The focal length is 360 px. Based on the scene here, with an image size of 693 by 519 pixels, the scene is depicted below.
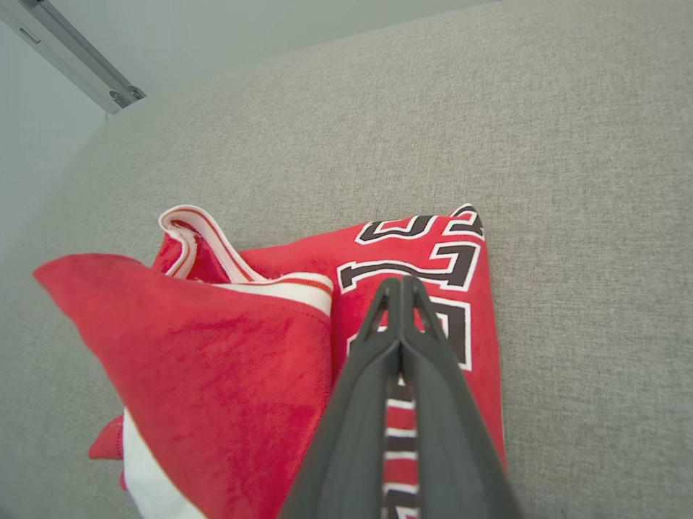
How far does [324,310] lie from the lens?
0.146 m

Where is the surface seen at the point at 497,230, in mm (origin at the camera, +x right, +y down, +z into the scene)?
(79, -15, 178)

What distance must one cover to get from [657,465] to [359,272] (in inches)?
5.33

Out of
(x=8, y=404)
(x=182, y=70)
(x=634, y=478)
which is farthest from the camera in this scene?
(x=182, y=70)

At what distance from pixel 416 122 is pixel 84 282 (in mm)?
206

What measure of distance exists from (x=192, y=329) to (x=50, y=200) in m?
0.484

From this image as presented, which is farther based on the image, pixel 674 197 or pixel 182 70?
pixel 182 70

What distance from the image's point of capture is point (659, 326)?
0.424 feet

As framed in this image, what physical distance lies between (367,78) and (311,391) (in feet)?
0.870

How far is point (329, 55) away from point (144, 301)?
12.70 inches

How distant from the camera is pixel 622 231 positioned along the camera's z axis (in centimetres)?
15.1

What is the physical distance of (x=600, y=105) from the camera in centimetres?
18.6

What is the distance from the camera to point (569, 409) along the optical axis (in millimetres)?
133

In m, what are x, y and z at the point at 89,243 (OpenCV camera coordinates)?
(-0.242, -0.015, 0.358)

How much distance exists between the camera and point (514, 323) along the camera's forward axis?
15.5 cm

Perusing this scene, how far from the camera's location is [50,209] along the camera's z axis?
0.462 metres

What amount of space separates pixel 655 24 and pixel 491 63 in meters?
0.106

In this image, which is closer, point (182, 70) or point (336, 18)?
point (336, 18)

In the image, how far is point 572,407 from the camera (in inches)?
5.22

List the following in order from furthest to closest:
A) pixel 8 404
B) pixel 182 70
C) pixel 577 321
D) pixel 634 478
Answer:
1. pixel 182 70
2. pixel 8 404
3. pixel 577 321
4. pixel 634 478

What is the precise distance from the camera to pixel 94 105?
3.000 ft

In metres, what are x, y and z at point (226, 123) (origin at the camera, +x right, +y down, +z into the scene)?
(-0.116, -0.133, 0.359)

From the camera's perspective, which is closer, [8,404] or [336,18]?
[8,404]
